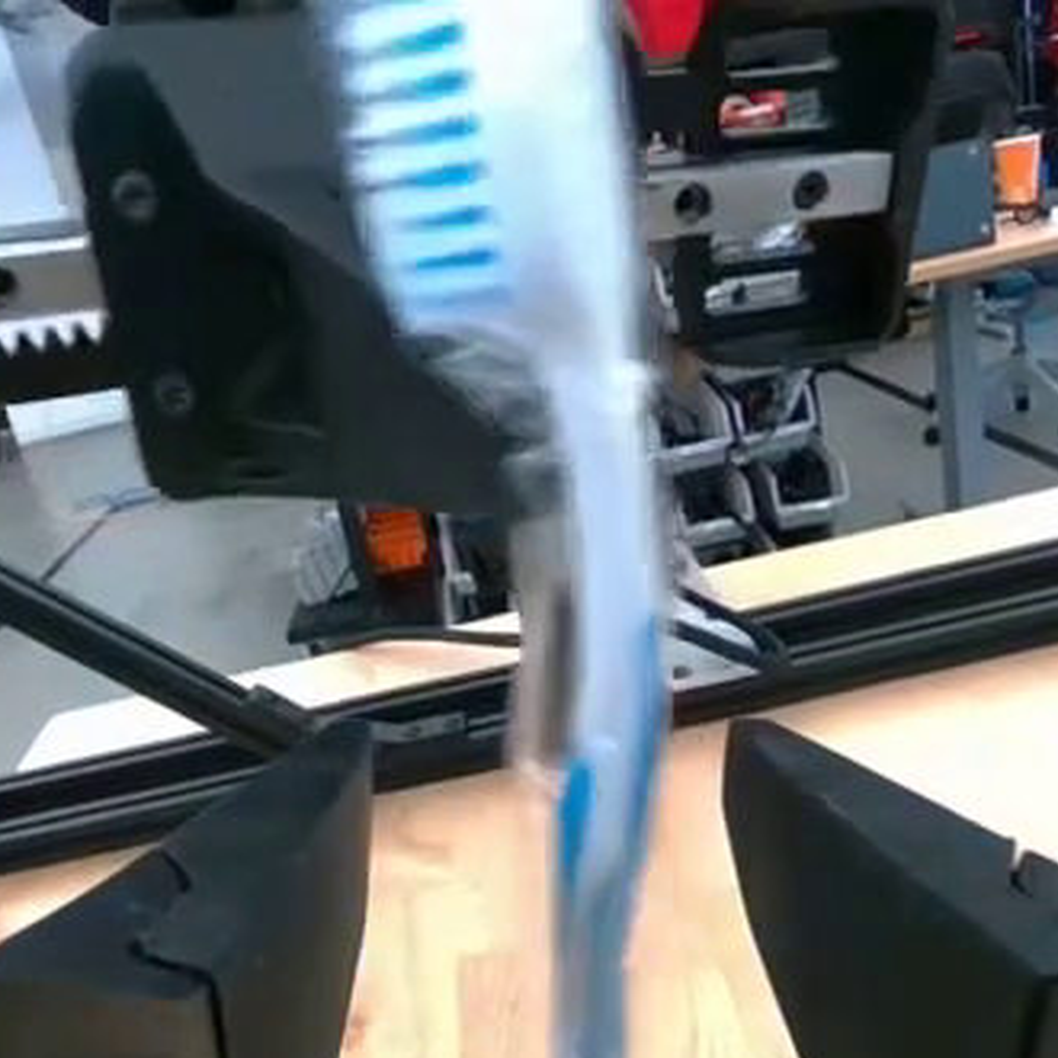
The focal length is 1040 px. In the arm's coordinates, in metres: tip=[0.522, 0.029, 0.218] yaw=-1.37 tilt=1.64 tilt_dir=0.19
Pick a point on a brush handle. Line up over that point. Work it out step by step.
Brush handle: at (588, 687)
Where the gripper would land: (548, 755)
Error right in the picture ≈ 0.006 m
Error up in the picture ≈ -0.023 m, after correcting for the viewing angle (in raw pixels, the point is above the landing spot)
Picture right, in the arm's axes = (cos(yaw), sin(yaw)) = (cos(-1.37), sin(-1.37)) = (0.199, -0.980)
Picture up, in the arm's axes = (-sin(yaw), cos(yaw)) = (0.980, 0.199)
Move = error right × picture right + error up × picture up = 0.006 × (0.199, -0.980) + (-0.023) × (0.980, 0.199) = (-0.021, -0.010) m
Goal = tip + move = (0.522, 0.029) + (-0.021, -0.010) = (0.501, 0.019) m
Length of the move = √((-0.021)² + (-0.010)²) = 0.023 m
Lined up already (within 0.02 m)? 0.023 ≥ 0.02, so no
